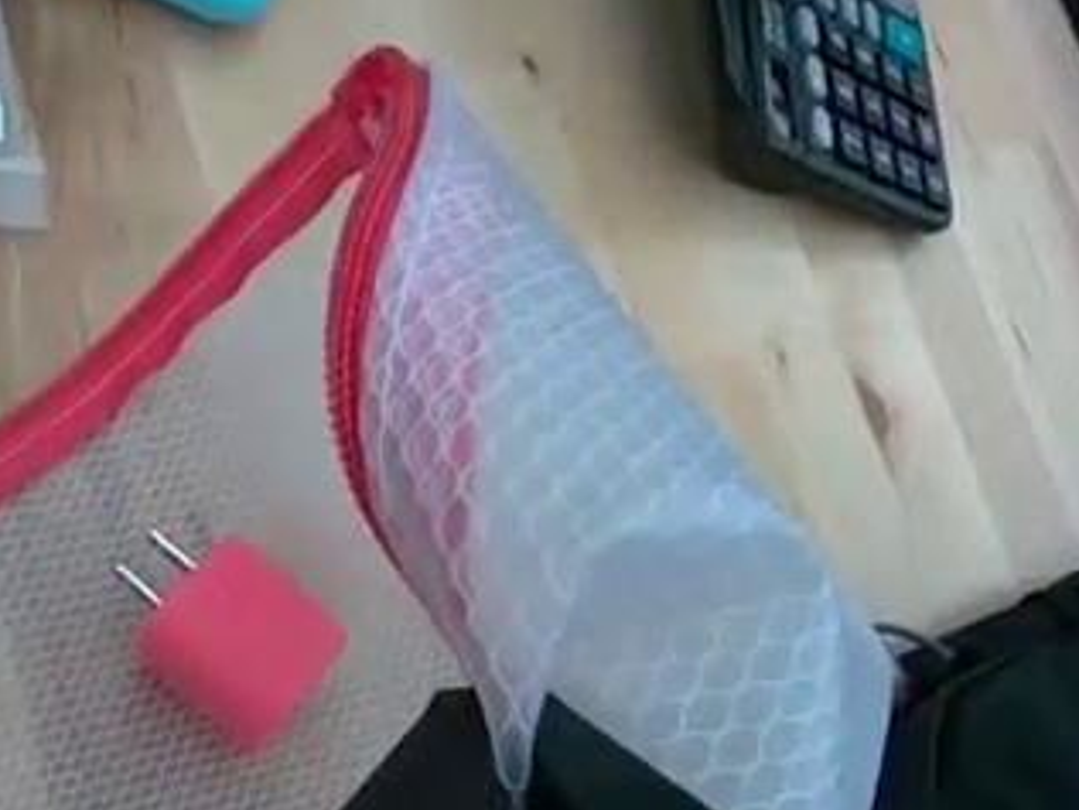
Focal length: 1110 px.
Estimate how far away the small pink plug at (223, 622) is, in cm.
28.4
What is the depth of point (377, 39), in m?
0.359
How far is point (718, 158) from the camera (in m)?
0.407
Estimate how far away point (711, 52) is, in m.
0.387
